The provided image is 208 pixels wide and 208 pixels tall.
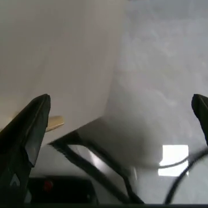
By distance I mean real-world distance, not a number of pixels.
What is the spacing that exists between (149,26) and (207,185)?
62.3 cm

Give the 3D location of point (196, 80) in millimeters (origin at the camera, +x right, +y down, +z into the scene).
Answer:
(336, -85, 674)

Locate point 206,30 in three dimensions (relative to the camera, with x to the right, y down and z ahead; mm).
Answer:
(359, -258, 647)

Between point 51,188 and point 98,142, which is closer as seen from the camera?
point 51,188

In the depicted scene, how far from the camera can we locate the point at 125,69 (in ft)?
2.325

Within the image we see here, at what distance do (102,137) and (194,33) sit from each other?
20.19 inches

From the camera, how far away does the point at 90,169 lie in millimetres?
516

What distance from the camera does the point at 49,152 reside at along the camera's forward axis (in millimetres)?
529

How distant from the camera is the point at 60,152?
0.521 meters

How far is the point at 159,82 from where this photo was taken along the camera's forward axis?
0.696 metres

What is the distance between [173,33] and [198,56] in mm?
120

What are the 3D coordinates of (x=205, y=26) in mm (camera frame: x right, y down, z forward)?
(354, -271, 646)

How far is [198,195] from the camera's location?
697 mm

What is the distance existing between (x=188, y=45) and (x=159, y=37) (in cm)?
10.7

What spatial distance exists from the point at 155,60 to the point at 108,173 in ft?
1.416

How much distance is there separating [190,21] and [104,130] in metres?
0.507

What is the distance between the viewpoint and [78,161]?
20.40 inches

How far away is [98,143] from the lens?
76.3 centimetres

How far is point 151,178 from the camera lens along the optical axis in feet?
2.419

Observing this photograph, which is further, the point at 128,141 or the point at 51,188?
the point at 128,141
